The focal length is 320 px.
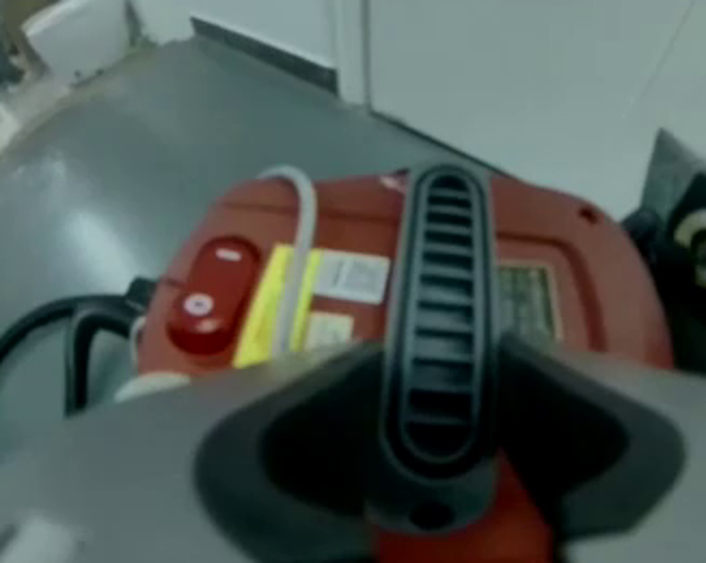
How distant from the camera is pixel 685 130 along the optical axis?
1.033 feet

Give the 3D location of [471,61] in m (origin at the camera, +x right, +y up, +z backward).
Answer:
(0.211, 0.409, -0.489)

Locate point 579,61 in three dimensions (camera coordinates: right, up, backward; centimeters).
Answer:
(35.4, 34.0, -35.5)

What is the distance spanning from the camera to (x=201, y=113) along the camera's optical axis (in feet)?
2.864

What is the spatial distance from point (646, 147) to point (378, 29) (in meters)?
0.603

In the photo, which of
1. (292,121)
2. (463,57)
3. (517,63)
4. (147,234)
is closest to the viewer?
(517,63)

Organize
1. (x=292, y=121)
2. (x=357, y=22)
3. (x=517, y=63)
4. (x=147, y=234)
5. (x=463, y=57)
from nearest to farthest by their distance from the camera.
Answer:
(x=517, y=63)
(x=463, y=57)
(x=357, y=22)
(x=147, y=234)
(x=292, y=121)

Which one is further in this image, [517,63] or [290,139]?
[290,139]

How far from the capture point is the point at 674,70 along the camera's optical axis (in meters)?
0.260

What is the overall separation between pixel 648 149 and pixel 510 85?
28.9cm

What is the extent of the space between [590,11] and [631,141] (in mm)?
247

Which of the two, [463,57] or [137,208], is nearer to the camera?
[463,57]

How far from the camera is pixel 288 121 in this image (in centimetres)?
81.0

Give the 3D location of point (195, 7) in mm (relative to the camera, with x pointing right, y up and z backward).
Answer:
(-710, 1020, -1008)

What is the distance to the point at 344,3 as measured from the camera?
55.8cm

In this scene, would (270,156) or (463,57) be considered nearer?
(463,57)

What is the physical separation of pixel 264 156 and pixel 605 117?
74.7 centimetres

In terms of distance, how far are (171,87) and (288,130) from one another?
551 millimetres

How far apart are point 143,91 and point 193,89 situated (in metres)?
0.221

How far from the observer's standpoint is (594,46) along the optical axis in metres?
0.319

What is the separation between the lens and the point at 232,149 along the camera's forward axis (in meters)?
0.787

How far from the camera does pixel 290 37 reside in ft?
2.593

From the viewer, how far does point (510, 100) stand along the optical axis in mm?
502
